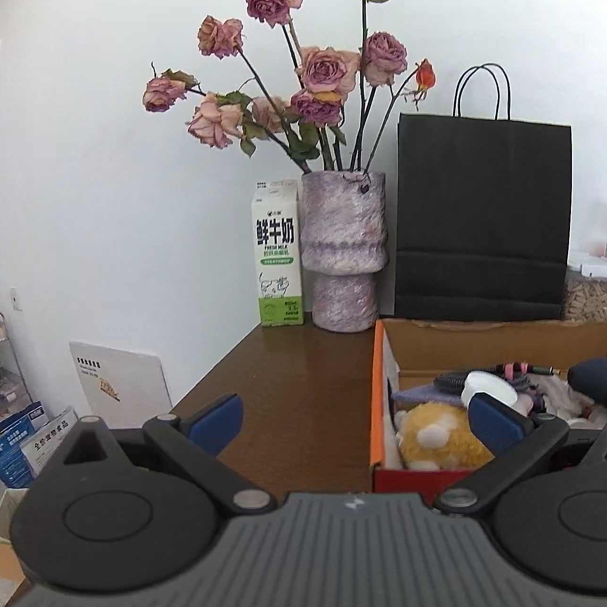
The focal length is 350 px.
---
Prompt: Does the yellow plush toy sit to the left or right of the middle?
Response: Right

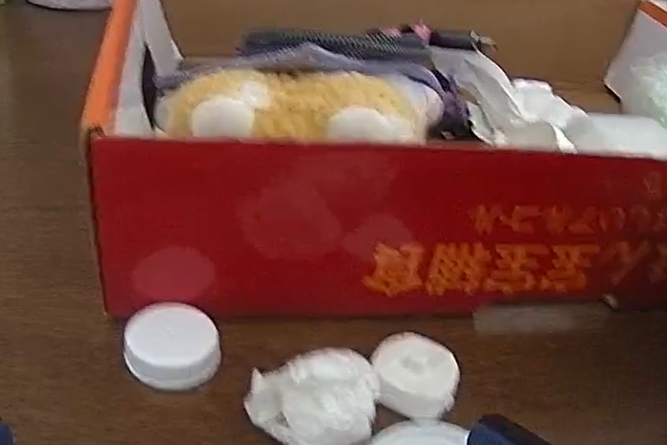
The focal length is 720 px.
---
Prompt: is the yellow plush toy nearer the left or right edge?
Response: Left

